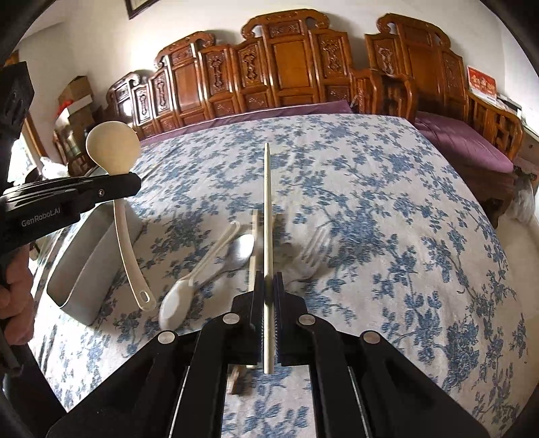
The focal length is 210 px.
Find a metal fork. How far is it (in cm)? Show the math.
Location: (304, 267)
Endpoints: (300, 252), (318, 267)
Apparent size = √((318 - 300)² + (267 - 252)²) = 23 px
Real size ≈ 2.4 cm
Distance = focal length · real size / apparent size = 210 · 2.4 / 23 = 21.9 cm
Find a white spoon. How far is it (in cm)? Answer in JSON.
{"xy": [113, 145], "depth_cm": 12.3}
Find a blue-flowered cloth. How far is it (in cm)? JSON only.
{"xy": [416, 268], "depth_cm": 17.0}
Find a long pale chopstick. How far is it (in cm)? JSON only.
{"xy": [268, 241], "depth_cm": 15.2}
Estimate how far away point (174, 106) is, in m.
1.195
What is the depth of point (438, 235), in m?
0.188
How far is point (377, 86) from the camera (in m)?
0.469
